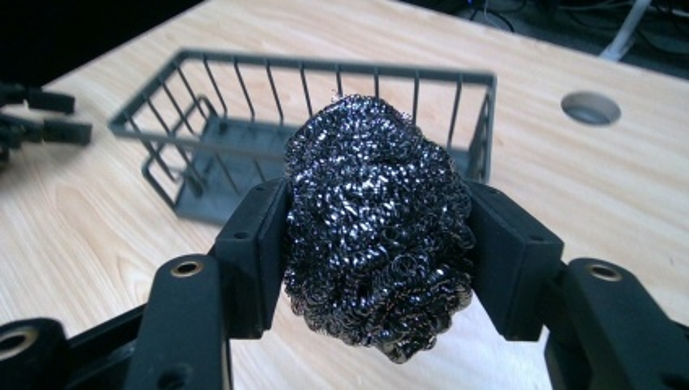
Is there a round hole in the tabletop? Yes, on the right
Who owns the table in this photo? Can't tell from the photo
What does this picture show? A black gripper holds a shiny metal scourer in front of a dark wire basket on a light wood-grain surface.
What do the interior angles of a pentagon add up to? The interior angles of a pentagon add up to 540 degrees.
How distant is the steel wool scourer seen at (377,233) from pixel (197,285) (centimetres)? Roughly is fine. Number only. 4
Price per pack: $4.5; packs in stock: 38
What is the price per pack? The price per pack is $4.5.
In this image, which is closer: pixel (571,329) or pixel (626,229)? pixel (571,329)
